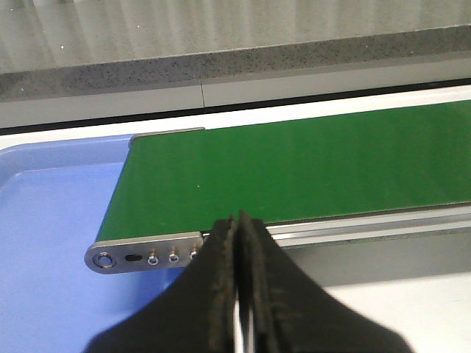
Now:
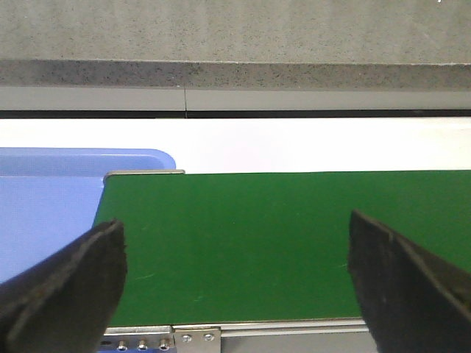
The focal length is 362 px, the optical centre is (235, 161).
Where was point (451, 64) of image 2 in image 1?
[455, 26]
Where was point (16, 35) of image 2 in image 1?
[47, 55]
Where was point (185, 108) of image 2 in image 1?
[203, 105]
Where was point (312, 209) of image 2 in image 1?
[334, 140]
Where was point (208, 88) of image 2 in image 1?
[223, 79]
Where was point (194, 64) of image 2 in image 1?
[208, 54]
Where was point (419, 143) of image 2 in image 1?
hidden
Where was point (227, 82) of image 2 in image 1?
[240, 70]
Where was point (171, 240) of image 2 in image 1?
[195, 174]
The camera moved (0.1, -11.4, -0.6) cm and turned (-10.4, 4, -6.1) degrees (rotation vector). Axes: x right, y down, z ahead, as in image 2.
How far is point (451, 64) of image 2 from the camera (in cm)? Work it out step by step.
Same point in image 1: (455, 26)
Lens distortion: small
With the camera's turn undone = (455, 26) rotated by (10.4, -4, 6.1) degrees = (455, -22)
Parallax in y = -22 - 64 = -86 px
Pixels from centre = -22 - 161 = -183 px
Depth = (focal length * move down - pixels from centre * move ahead) / parallax = (362 * (-11.4) - (-183) * (-0.6)) / (-86) = (-4126.8 - 109.8) / (-86) = -4236.6 / (-86) = 49.3 cm
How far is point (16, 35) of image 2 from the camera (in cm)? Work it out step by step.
Same point in image 1: (47, 55)
Lens distortion: small
With the camera's turn undone = (47, 55) rotated by (10.4, -4, 6.1) degrees = (14, -52)
Parallax in y = -52 - 35 = -87 px
Pixels from centre = -52 - 161 = -213 px
Depth = (focal length * move down - pixels from centre * move ahead) / parallax = (362 * (-11.4) - (-213) * (-0.6)) / (-87) = (-4126.8 - 127.8) / (-87) = -4254.6 / (-87) = 48.9 cm
